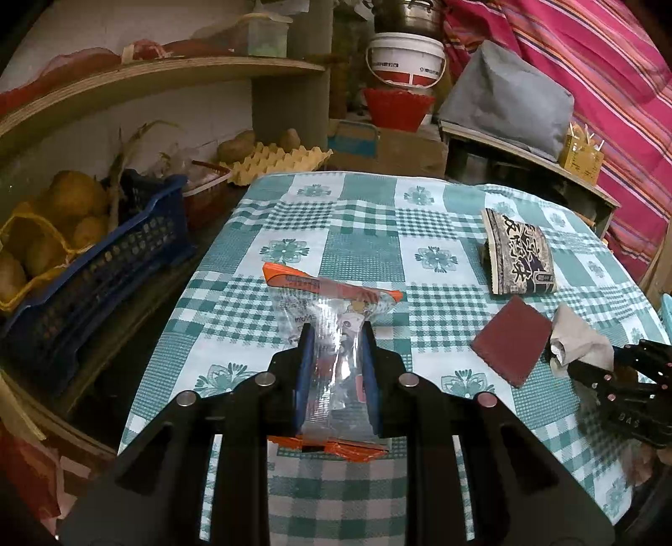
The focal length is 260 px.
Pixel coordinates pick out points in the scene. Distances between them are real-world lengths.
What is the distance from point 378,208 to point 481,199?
0.643 feet

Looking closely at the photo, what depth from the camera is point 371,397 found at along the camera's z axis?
77 millimetres

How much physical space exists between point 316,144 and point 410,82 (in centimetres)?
44.2

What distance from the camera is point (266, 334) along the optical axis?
0.18 meters

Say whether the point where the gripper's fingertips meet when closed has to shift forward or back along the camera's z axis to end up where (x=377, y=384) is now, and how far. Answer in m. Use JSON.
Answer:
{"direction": "back", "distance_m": 0.054}

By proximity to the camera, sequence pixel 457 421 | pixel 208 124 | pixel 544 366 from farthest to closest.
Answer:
pixel 208 124
pixel 544 366
pixel 457 421

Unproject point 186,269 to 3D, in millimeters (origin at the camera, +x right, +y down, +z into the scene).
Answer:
(-232, 4, 354)

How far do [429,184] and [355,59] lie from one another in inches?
31.90

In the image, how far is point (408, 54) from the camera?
2.172ft

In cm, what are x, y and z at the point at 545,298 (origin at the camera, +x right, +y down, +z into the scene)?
(23.1, 3.5, 21.5)

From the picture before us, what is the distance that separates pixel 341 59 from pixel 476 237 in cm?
61.2

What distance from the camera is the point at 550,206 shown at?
1.338 feet

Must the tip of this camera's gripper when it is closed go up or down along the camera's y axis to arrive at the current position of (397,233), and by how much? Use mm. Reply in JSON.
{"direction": "up", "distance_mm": 74}

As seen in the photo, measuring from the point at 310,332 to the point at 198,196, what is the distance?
37.9 centimetres

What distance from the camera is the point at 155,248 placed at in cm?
30.0

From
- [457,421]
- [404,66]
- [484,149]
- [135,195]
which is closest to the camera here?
[457,421]

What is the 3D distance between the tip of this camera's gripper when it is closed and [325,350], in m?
0.01

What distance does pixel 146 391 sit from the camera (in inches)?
5.10

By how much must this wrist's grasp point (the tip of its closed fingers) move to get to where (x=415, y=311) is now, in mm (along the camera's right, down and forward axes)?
(65, 2, 74)

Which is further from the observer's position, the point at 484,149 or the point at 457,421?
the point at 484,149

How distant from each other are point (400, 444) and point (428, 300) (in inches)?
4.97

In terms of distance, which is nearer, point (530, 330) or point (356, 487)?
point (356, 487)

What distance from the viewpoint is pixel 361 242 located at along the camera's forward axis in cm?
27.6

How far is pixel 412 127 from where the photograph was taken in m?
0.71

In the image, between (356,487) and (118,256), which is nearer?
(356,487)

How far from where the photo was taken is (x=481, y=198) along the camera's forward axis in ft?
1.25

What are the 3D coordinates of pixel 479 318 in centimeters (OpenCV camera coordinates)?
(12.5, 4.4, 19.9)
